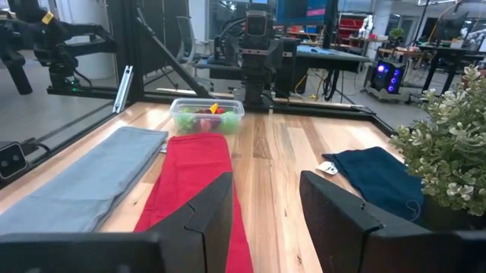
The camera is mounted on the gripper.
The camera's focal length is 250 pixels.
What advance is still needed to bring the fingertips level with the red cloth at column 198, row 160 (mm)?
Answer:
307 mm
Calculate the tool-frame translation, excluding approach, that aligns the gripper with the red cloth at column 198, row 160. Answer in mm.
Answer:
93 mm left; 139 mm down
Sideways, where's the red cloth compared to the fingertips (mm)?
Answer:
93 mm left
